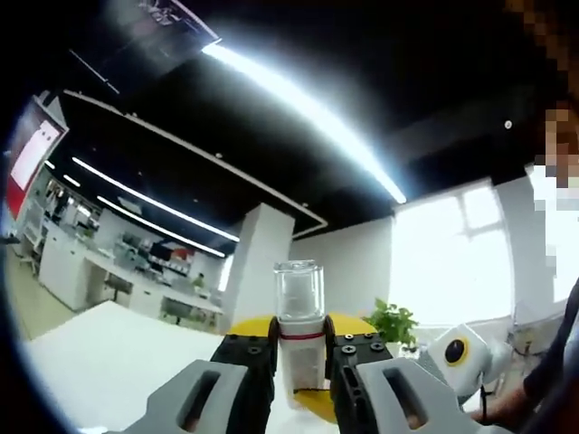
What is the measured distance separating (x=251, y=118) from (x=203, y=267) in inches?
161.67

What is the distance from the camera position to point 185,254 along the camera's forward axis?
444.3cm

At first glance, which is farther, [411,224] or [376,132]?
[411,224]

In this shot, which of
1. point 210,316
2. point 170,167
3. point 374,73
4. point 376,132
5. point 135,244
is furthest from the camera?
point 135,244

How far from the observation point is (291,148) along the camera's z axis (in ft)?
7.26

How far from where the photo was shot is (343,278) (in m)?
3.03

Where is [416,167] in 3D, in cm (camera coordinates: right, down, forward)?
(158.7, -82.2, 214.3)

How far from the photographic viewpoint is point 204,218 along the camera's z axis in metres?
4.18

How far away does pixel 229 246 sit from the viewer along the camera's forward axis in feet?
16.25

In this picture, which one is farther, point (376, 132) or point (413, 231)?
point (413, 231)

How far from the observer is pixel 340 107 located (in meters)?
1.65

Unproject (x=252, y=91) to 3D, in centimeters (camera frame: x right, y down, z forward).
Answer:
(-46.7, -138.9, 154.3)

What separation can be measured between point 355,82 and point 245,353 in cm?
201.3

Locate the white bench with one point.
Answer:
[109, 362]

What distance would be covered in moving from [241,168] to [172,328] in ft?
7.81

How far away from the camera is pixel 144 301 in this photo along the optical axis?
4.952ft

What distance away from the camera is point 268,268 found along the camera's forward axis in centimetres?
295.4

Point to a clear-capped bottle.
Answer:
(299, 312)

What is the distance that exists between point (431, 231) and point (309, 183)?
1.90 metres
